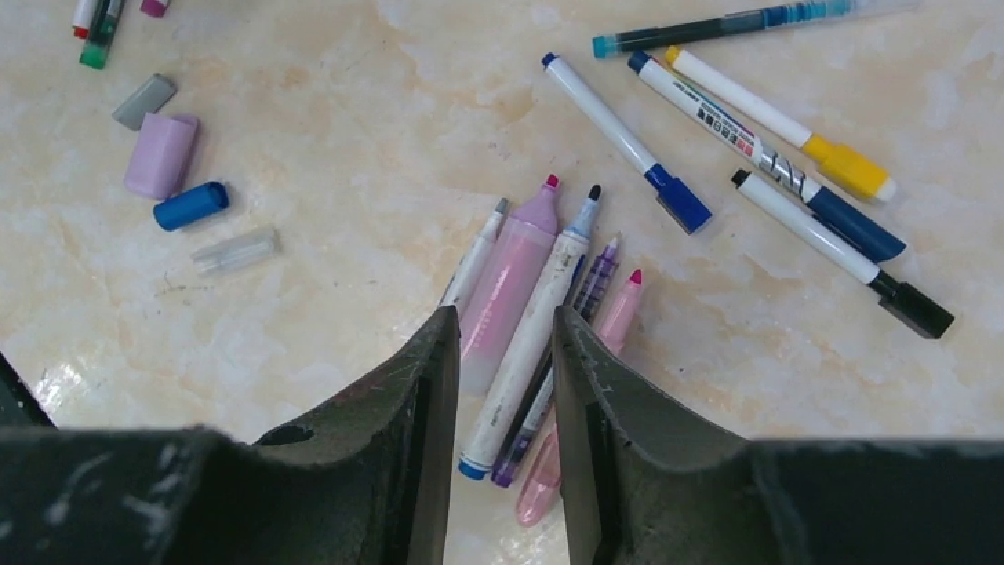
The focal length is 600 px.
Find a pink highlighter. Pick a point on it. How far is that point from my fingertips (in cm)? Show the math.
Where the fingertips would meet: pixel (507, 320), depth ≈ 14.9 cm
Pink highlighter: pixel (504, 288), depth ≈ 26.2 cm
Ahead = object depth − fingertip depth = 26.2 − 14.9 = 11.3 cm
Right of the fingertips ≈ -0.4 cm
Down from the fingertips ≈ 0.2 cm
Straight-line distance = √(ahead² + right² + down²) = √(11.3² + (-0.4)² + 0.2²) = 11.3 cm
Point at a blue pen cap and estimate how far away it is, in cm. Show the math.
Location: (203, 200)
Opposite edges: (157, 220), (226, 191)
Size in pixels = √((226 − 157)² + (220 − 191)²) = 75 px
Actual size ≈ 3.4 cm
Depth = focal length × actual size / size in pixels = 600 × 3.4 / 75 = 27.2 cm
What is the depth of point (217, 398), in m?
0.29
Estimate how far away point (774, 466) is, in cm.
3.4
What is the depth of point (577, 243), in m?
0.26
